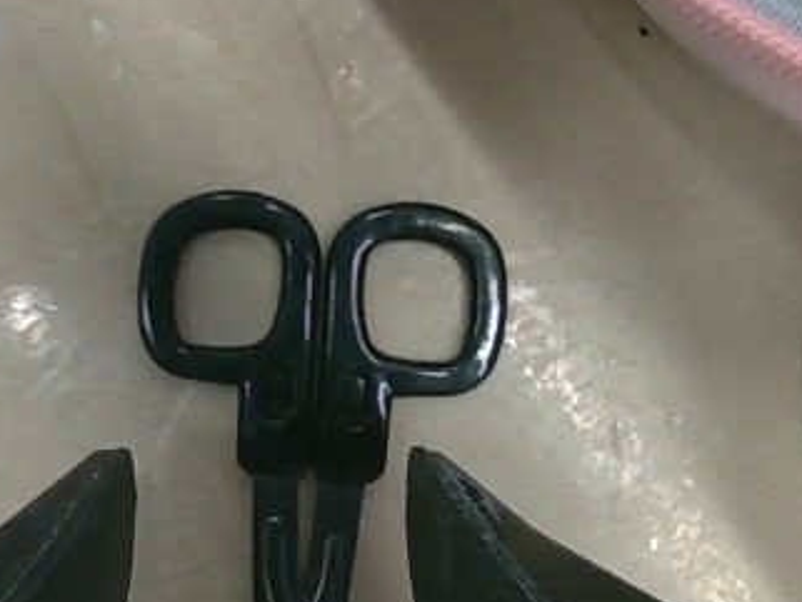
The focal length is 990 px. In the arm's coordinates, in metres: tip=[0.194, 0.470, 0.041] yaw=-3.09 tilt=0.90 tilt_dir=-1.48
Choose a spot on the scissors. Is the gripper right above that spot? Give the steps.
Scissors: at (296, 428)
Going straight down, the gripper lands at: (274, 461)
Gap right in the image ≈ 0.004 m
Gap up in the image ≈ 0.006 m
Image right, in the arm's axes = (cos(yaw), sin(yaw)) = (cos(-3.09), sin(-3.09)) = (-0.999, -0.052)
Image up, in the arm's axes = (-sin(yaw), cos(yaw)) = (0.052, -0.999)
Move = gap right * image right + gap up * image up = 0.004 * (-0.999, -0.052) + 0.006 * (0.052, -0.999) = (-0.004, -0.006) m
Goal = tip + move = (0.194, 0.470) + (-0.004, -0.006) = (0.190, 0.464) m
Length of the move = sqrt((-0.004)^2 + (-0.006)^2) = 0.007 m
Lined up (within 0.02 m)? 0.007 < 0.02, so yes
